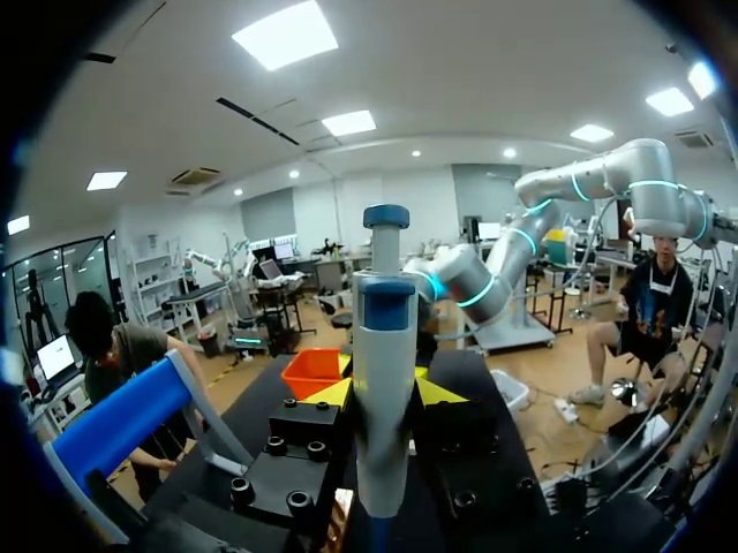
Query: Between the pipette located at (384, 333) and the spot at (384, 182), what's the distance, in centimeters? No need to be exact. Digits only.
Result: 530
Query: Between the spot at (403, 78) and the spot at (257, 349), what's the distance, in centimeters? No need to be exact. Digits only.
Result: 328
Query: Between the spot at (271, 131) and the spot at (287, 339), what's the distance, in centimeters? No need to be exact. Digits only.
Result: 258
